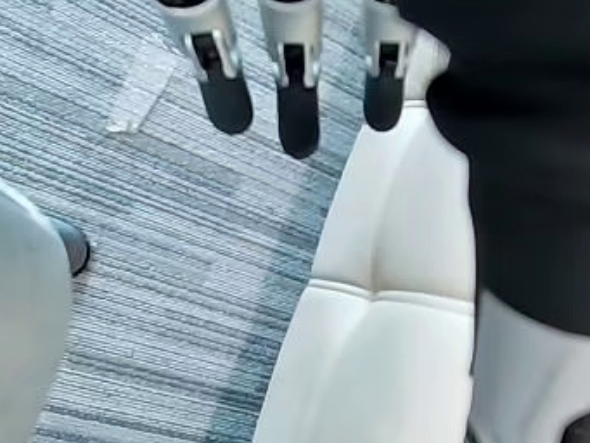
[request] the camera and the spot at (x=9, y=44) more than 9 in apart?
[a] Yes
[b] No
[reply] a
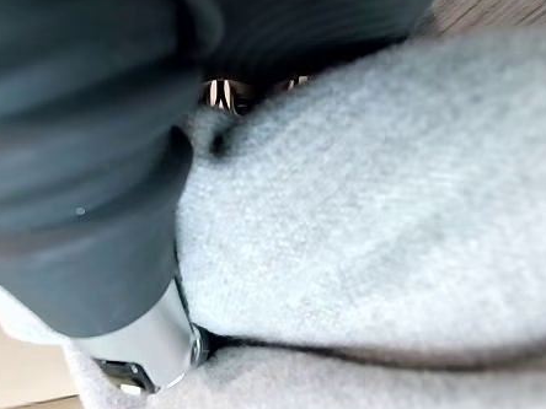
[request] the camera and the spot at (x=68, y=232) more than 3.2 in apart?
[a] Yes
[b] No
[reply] b
